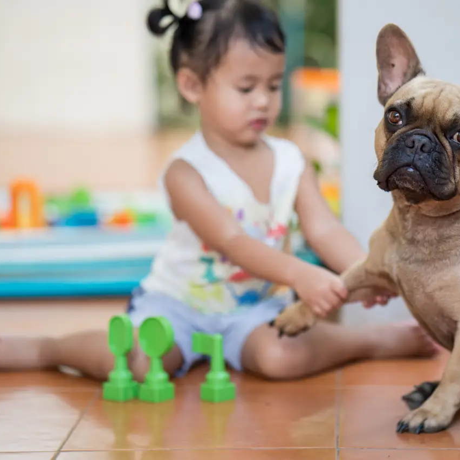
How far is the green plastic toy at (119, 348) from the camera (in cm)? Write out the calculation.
Edge pixels: (125, 314), (118, 401)
True size ≈ 20.6 cm
Size in the image = √((125 - 118)² + (401 - 314)²) = 87 px
Focal length ≈ 860 px
Depth = focal length · true size / size in the image = 860 · 20.6 / 87 = 203.6 cm
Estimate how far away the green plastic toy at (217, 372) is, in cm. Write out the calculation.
Edge pixels: (208, 333), (219, 402)
True size ≈ 16.2 cm
Size in the image = √((219 - 208)² + (402 - 333)²) = 70 px
Depth = focal length · true size / size in the image = 860 · 16.2 / 70 = 199.0 cm
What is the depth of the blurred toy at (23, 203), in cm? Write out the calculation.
Edge pixels: (23, 179), (23, 228)
True size ≈ 23.4 cm
Size in the image = 228 - 179 = 49 px
Depth = focal length · true size / size in the image = 860 · 23.4 / 49 = 410.7 cm
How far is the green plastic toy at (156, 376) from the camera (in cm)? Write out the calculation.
Edge pixels: (156, 316), (156, 402)
True size ≈ 20.0 cm
Size in the image = 402 - 316 = 86 px
Depth = focal length · true size / size in the image = 860 · 20.0 / 86 = 200.0 cm
